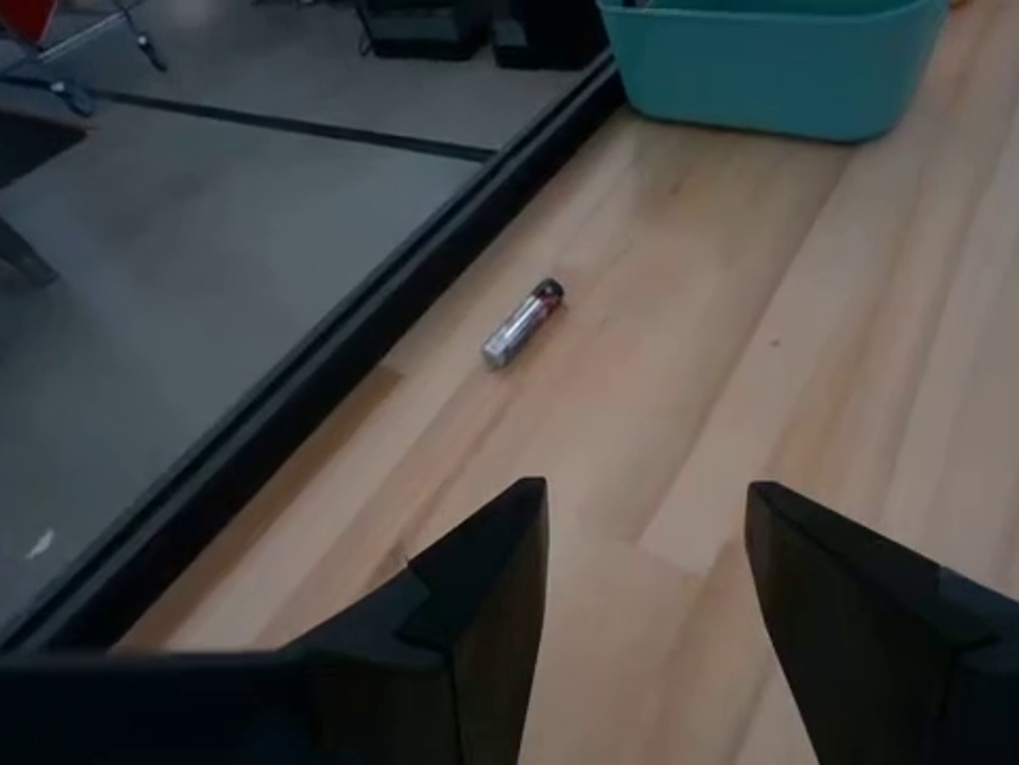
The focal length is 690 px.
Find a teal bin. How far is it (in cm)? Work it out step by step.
Position in the image: (797, 66)
Opposite edges: (620, 71), (922, 71)
Size in the image = 922 − 620 = 302 px
Physical size ≈ 13.6 cm
Depth = focal length × physical size ÷ size in the image = 690 × 13.6 ÷ 302 = 31.1 cm
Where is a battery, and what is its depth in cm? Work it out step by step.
Position in the image: (508, 338)
Opposite edges: (487, 362), (559, 285)
Size in the image = √((559 − 487)² + (362 − 285)²) = 105 px
Physical size ≈ 4.3 cm
Depth = focal length × physical size ÷ size in the image = 690 × 4.3 ÷ 105 = 28.3 cm
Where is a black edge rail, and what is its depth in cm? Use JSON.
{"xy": [94, 602], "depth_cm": 20.6}
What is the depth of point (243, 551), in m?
0.228
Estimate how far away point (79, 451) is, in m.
1.530
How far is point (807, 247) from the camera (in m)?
0.271
